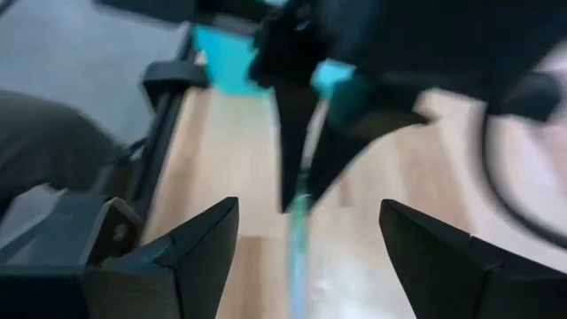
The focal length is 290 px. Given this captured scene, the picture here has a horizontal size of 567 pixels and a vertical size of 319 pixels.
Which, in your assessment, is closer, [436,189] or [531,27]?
[531,27]

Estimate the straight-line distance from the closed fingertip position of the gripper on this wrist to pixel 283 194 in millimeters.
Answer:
37

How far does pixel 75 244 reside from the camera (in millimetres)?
127

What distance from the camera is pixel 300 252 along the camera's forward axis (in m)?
0.188

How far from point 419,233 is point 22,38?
2.030 metres

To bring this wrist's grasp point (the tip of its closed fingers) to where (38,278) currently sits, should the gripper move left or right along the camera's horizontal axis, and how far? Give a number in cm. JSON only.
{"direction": "left", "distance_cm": 4.1}

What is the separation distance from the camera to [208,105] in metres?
0.249

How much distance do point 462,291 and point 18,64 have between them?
1.883 metres

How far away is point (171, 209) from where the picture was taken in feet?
0.641

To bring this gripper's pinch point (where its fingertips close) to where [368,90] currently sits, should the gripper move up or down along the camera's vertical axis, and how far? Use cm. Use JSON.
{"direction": "up", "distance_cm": 4.6}

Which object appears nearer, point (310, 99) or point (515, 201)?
point (310, 99)

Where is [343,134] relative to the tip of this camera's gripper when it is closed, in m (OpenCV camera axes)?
(0.016, -0.030, 0.017)

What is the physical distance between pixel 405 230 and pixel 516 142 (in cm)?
24.4

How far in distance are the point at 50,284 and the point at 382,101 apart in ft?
0.354

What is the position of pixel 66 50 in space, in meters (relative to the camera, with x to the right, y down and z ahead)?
(-1.088, -0.549, 1.425)

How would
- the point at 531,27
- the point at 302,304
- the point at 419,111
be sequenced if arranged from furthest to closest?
the point at 302,304 > the point at 419,111 > the point at 531,27

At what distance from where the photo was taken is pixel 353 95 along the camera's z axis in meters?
0.123

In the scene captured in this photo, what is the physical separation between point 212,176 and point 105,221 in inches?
3.15

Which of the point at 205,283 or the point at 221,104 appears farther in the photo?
the point at 221,104

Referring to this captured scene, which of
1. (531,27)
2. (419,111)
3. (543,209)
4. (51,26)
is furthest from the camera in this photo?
(51,26)

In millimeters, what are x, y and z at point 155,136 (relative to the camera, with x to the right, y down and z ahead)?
(-101, -19, 227)

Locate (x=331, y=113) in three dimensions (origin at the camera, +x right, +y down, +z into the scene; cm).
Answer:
(2.3, -2.3, 14.0)

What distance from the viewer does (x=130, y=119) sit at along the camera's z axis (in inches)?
48.15

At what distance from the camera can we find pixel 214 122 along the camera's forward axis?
0.240m

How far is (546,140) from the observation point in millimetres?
260

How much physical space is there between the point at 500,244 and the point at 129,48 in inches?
67.20

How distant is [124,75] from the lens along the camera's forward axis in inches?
53.65
